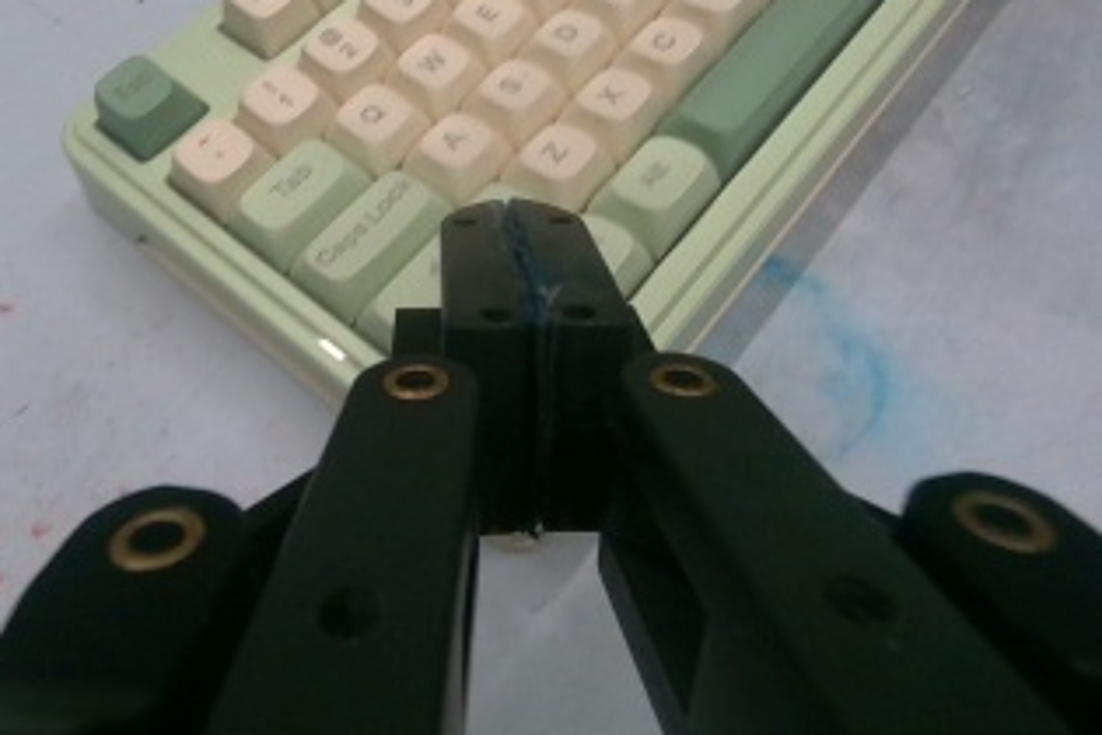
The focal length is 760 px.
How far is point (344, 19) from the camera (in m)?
0.172
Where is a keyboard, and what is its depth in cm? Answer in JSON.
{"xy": [617, 57], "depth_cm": 16.7}
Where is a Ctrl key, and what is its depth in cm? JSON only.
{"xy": [148, 110], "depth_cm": 16.3}
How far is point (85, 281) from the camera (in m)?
0.190
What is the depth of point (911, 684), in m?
0.046
